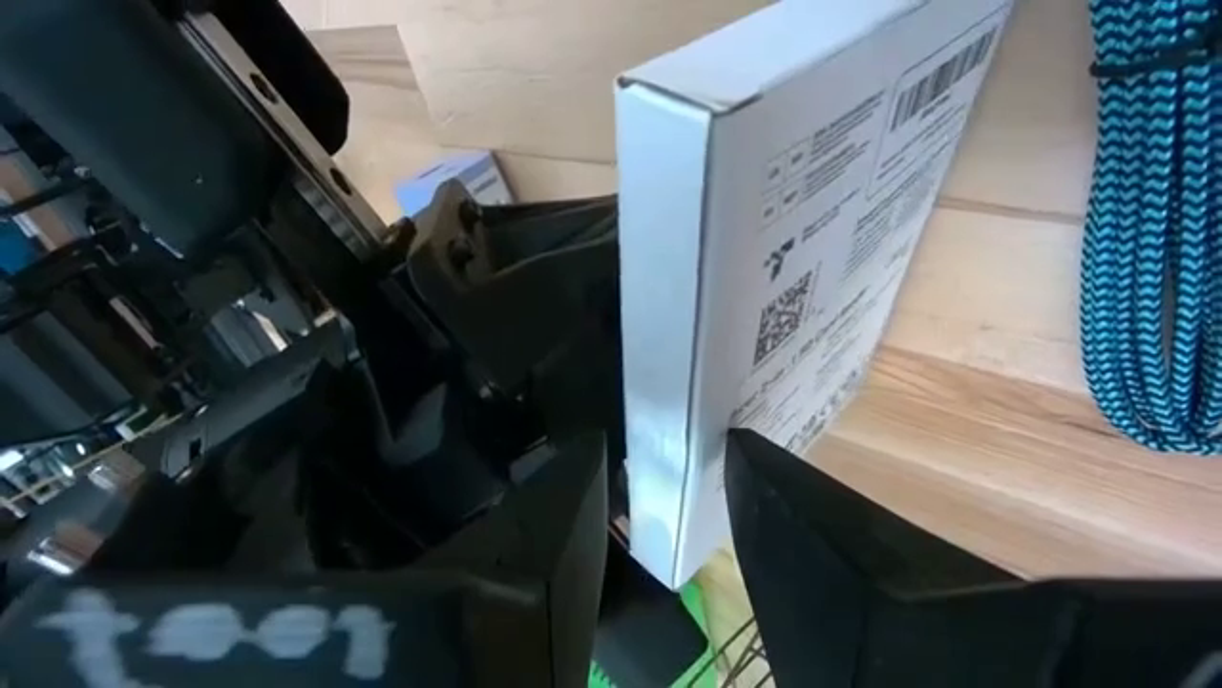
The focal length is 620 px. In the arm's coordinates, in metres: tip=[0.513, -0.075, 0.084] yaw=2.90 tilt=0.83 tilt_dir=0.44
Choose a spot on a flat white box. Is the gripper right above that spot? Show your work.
Flat white box: at (802, 287)
Where the gripper would land: (672, 458)
Gap right in the image ≈ 0.005 m
Gap up in the image ≈ 0.025 m
Image right, in the arm's axes = (cos(yaw), sin(yaw)) = (cos(2.90), sin(2.90)) = (-0.971, 0.239)
Image up, in the arm's axes = (-sin(yaw), cos(yaw)) = (-0.239, -0.971)
Move = gap right × image right + gap up × image up = 0.005 × (-0.971, 0.239) + 0.025 × (-0.239, -0.971) = (-0.011, -0.023) m
New position = tip + move = (0.513, -0.075) + (-0.011, -0.023) = (0.502, -0.098) m
Length of the move = √((-0.011)² + (-0.023)²) = 0.025 m
Lined up (within 0.02 m)? 0.025 ≥ 0.02, so no
